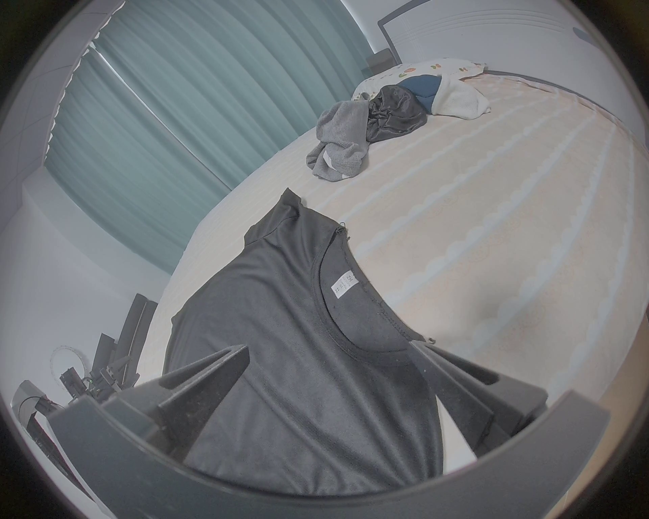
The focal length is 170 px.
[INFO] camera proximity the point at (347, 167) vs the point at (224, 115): the point at (347, 167)
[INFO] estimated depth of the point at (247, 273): 326 mm
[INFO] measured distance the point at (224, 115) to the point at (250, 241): 1376 mm
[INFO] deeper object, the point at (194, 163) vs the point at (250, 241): the point at (194, 163)
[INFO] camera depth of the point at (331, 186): 348 mm
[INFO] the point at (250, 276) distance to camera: 313 mm
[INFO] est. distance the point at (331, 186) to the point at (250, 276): 242 mm
